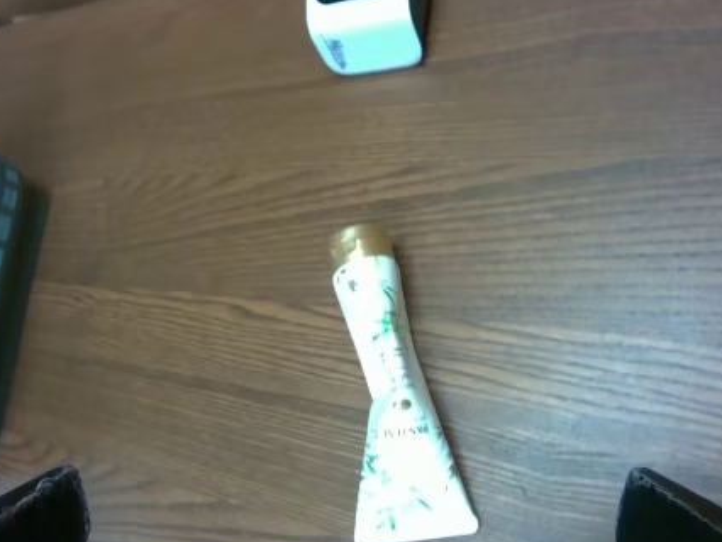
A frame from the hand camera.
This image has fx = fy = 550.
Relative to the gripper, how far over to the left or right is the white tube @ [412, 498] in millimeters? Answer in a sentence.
The left-right offset of the white tube with respect to the end effector is 38 millimetres to the right.
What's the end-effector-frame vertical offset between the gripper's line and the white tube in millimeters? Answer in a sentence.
In the wrist camera image, the vertical offset of the white tube from the gripper's pointing line is 186 millimetres down.
